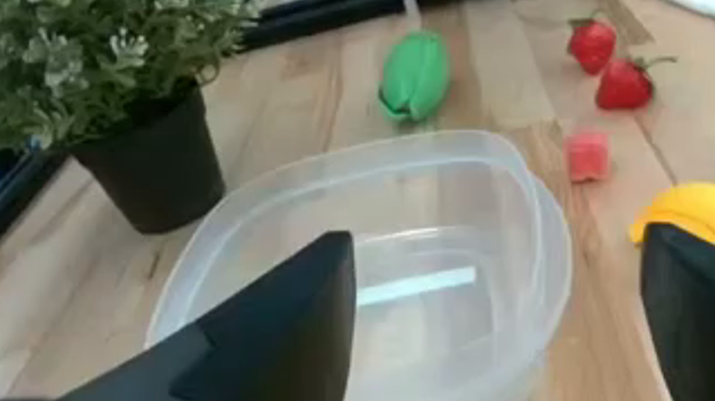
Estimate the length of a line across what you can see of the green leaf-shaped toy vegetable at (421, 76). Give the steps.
Physical size ≈ 4.7 cm
Opposite edges: (382, 76), (449, 76)
Apparent size = 449 - 382 = 67 px
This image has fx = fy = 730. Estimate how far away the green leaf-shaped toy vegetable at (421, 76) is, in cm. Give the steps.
Depth = focal length * physical size / apparent size = 730 * 4.7 / 67 = 51.2 cm
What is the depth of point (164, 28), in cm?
39.2
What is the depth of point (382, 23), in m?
0.72
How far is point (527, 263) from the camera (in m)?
0.34
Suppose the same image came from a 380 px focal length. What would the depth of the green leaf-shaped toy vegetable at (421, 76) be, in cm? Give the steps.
Depth = focal length * physical size / apparent size = 380 * 4.7 / 67 = 26.7 cm
